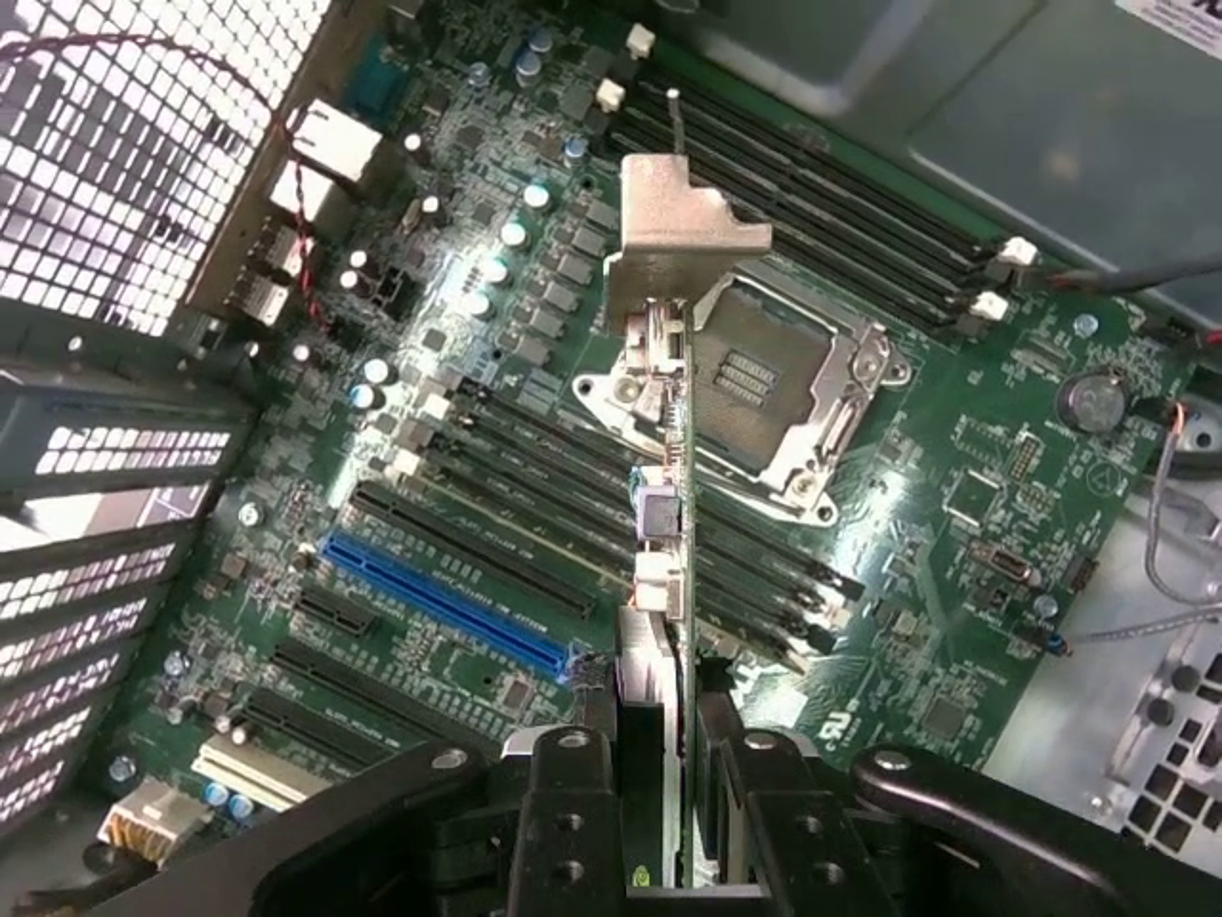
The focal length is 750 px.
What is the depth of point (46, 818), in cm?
24.7
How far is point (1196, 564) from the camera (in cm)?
28.4
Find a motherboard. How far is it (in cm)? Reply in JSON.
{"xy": [923, 447], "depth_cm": 26.4}
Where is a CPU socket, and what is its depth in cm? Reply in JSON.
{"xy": [791, 367], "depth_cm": 25.9}
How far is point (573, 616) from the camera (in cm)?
26.0
